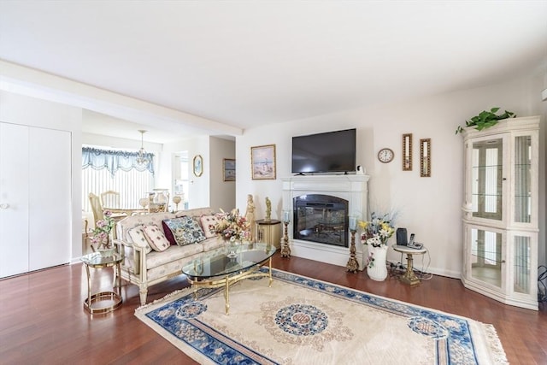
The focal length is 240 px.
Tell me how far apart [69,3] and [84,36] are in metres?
0.39

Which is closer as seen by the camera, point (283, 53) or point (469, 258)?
point (283, 53)

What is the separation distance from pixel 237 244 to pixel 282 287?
78cm

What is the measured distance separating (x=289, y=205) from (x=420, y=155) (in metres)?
2.22

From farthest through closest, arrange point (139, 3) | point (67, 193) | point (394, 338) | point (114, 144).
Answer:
point (114, 144) > point (67, 193) > point (394, 338) > point (139, 3)

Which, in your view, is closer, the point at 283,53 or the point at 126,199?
the point at 283,53

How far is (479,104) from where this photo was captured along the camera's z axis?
3064mm

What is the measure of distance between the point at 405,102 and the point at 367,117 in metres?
0.55

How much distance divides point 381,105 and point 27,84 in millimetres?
4419

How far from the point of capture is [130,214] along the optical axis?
5277mm

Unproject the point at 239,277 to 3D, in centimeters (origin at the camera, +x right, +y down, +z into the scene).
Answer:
(-38, 106, 265)

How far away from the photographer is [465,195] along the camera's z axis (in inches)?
119

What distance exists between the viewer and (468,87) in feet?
10.0

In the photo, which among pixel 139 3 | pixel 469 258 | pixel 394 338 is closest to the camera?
pixel 139 3

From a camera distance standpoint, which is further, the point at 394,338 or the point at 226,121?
the point at 226,121

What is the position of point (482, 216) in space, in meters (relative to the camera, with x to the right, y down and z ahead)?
(2.49, 0.41, 2.84)

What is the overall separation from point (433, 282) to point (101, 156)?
7.73 m

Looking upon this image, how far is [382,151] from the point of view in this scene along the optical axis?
12.1 feet

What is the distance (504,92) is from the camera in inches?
115

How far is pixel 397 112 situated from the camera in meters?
3.58

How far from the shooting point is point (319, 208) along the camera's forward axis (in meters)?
4.11

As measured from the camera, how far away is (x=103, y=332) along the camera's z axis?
6.82 ft

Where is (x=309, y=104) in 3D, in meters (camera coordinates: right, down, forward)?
(0.57, -1.21, 3.71)
